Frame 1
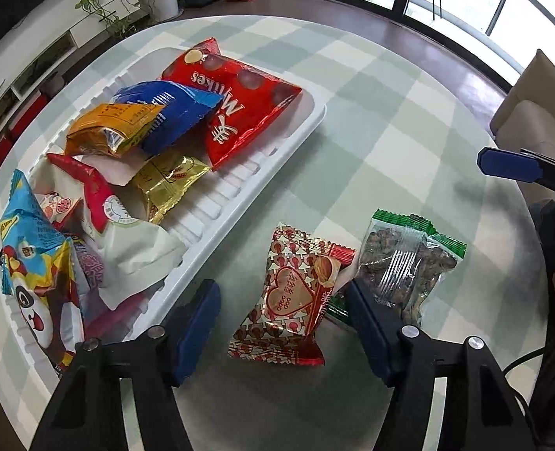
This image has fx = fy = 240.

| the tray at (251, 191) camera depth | 13 cm |
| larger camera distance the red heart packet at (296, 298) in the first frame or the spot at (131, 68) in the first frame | The spot at (131, 68) in the first frame |
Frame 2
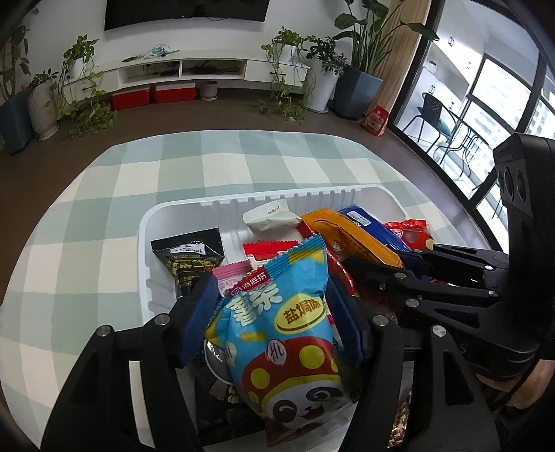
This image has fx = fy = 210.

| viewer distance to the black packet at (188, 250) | 14 cm |
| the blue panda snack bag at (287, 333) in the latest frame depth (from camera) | 8 cm |
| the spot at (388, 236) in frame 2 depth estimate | 17 cm |
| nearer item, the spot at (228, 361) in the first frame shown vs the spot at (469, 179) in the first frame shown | The spot at (228, 361) in the first frame shown |
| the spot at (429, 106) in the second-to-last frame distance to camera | 21 cm |
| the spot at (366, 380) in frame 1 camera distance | 12 cm |
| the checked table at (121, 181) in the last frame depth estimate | 21 cm |
